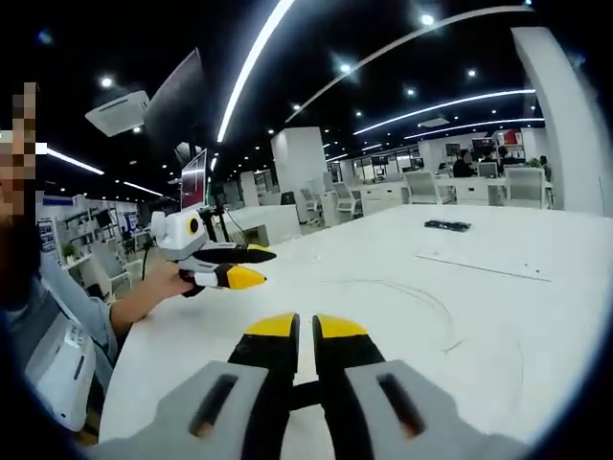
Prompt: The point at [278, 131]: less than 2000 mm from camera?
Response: Nope

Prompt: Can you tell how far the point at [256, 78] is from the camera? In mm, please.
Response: About 2541 mm

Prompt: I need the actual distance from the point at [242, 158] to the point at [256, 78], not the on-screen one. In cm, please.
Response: About 307.3 cm

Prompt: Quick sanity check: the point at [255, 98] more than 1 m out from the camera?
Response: Yep

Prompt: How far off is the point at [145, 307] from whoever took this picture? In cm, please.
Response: About 27.5 cm

